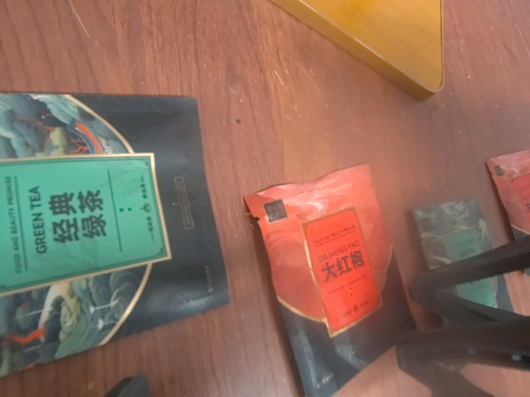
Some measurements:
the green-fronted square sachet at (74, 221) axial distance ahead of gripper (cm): 3.3
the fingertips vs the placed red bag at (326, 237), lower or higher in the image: lower
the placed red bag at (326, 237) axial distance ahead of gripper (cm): 7.9
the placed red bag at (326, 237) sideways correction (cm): right 1.6
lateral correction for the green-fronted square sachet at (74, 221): left
